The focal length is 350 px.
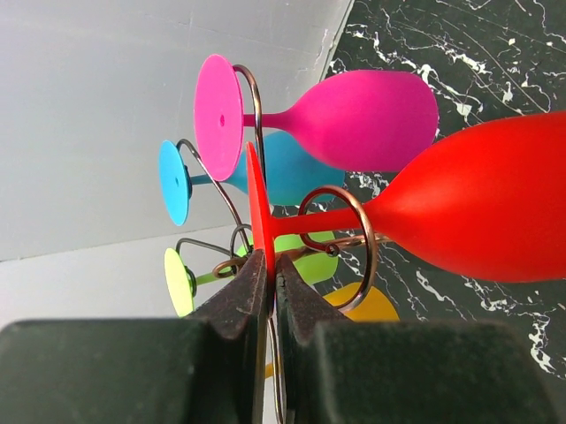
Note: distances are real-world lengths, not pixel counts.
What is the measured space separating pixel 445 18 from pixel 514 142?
0.369 m

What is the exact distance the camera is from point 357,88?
24.1cm

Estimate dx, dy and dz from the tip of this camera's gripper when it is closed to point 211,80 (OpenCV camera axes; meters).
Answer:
(-0.038, -0.101, 0.064)

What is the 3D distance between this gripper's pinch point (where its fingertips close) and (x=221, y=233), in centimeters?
65.0

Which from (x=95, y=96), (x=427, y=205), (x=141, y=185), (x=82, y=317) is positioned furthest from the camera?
(x=141, y=185)

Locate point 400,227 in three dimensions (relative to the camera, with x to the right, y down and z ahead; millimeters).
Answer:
(55, 6, 154)

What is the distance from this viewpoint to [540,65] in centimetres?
34.9

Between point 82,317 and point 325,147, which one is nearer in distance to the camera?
point 325,147

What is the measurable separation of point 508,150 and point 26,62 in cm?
52.3

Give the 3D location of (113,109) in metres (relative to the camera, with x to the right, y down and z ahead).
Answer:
(-0.244, -0.156, 0.515)

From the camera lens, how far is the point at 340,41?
56.7 centimetres

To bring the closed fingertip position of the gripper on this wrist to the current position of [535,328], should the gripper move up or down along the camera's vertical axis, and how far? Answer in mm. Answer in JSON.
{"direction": "down", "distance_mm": 108}

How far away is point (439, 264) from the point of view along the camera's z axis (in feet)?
0.530

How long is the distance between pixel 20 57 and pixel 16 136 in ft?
0.357

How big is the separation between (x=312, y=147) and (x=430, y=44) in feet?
1.022

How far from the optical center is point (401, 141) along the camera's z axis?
0.258m

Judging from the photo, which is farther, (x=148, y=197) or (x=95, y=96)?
(x=148, y=197)

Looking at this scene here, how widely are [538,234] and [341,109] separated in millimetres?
141

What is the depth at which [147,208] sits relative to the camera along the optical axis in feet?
2.175

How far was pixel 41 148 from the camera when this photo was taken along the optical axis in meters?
0.499

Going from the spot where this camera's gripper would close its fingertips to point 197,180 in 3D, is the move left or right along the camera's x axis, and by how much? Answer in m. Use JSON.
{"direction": "left", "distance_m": 0.069}

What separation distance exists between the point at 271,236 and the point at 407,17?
464mm

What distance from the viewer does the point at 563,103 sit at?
33.8 cm

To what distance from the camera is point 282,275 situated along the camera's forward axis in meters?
0.112

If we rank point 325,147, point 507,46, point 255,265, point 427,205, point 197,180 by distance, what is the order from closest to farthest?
point 255,265 → point 427,205 → point 325,147 → point 197,180 → point 507,46

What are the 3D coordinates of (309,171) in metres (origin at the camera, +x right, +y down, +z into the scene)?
(0.032, -0.042, 0.341)

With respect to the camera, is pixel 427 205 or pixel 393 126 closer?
pixel 427 205
